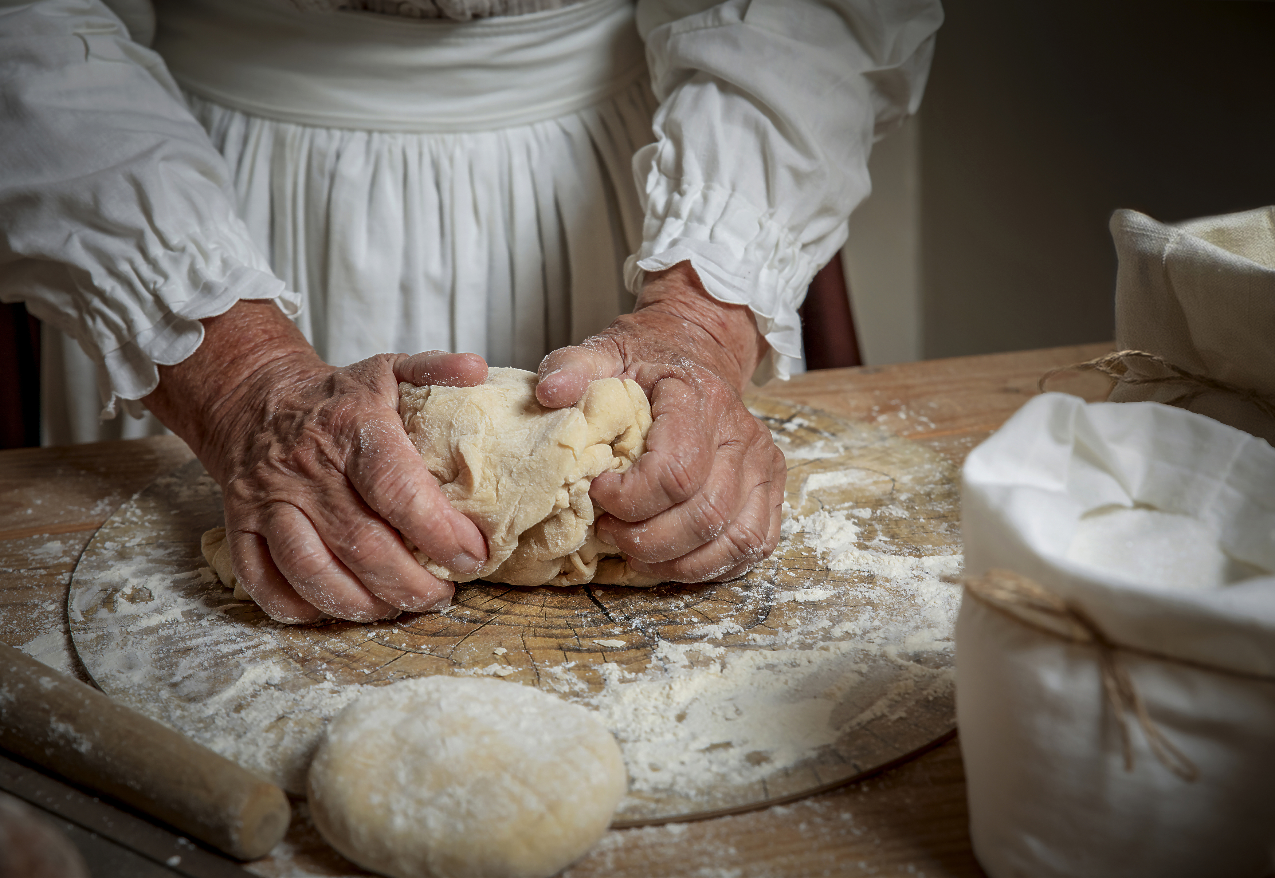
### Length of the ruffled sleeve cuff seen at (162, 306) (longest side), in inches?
4.6

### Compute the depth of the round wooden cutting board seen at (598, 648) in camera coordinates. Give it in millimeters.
567

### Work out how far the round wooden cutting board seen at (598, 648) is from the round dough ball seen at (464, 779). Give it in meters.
0.135

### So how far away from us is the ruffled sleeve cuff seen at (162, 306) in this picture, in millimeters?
695

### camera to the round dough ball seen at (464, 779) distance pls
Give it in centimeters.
44.2

